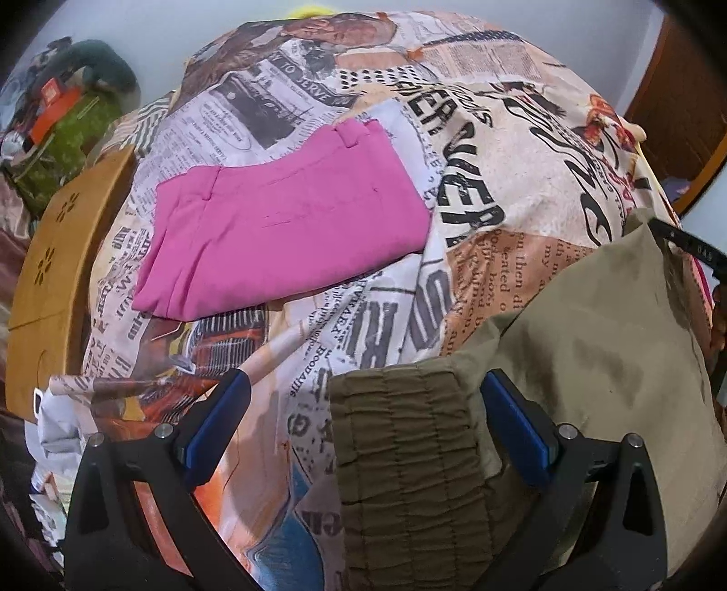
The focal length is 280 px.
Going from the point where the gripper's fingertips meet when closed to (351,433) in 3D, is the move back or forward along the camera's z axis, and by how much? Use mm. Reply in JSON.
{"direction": "back", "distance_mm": 46}

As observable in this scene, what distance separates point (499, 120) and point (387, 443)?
0.848ft

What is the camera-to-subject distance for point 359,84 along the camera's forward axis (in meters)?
0.322

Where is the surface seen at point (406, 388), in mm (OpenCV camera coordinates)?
(15, 34, 95)

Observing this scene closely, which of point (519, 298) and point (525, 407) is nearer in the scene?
point (525, 407)

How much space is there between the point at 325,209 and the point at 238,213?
0.268 feet

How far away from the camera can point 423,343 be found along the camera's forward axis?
138 mm

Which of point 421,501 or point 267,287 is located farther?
point 267,287

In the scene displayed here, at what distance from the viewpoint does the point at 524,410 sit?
75 mm

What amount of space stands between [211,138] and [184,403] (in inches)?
11.74

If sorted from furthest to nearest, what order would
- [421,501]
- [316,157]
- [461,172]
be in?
[316,157] → [461,172] → [421,501]

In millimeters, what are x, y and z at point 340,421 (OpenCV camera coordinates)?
(-8, 44, 88)

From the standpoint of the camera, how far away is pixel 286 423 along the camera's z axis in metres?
0.146

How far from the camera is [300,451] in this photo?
0.133 metres

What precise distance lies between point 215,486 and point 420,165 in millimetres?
291

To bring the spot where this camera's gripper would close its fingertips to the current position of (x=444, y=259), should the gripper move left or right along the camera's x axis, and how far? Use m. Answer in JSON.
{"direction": "right", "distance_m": 0.045}

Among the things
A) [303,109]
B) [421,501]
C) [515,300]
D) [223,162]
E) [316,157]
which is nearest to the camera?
[421,501]

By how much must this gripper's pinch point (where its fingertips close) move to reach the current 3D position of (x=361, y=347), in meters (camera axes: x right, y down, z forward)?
(-0.001, -0.003, 0.029)

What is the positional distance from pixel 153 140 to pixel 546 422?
0.508m

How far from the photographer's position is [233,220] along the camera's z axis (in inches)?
8.44

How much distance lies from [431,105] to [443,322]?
219 millimetres

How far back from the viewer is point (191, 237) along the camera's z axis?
0.668ft

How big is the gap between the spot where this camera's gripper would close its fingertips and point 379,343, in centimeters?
3.1

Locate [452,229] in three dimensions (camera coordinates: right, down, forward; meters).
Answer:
(0.053, -0.038, 0.160)

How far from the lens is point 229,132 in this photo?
27.6cm

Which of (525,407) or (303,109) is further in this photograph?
(303,109)

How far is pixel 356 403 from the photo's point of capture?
3.62 inches
